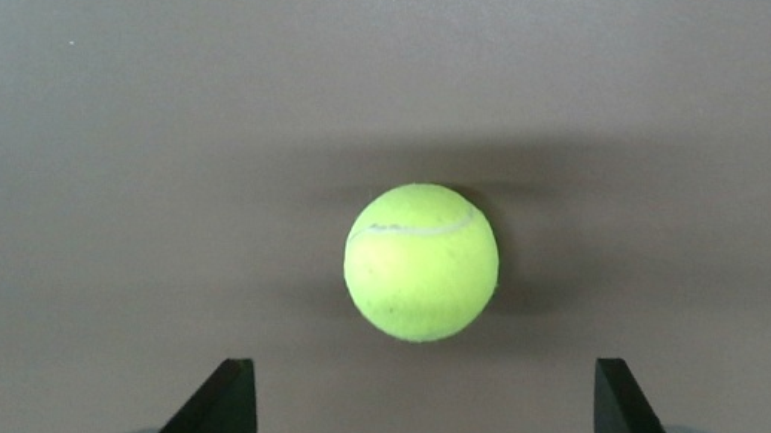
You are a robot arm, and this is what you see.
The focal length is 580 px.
How big is the gap between the gripper tips and the tennis ball? About 7.8cm
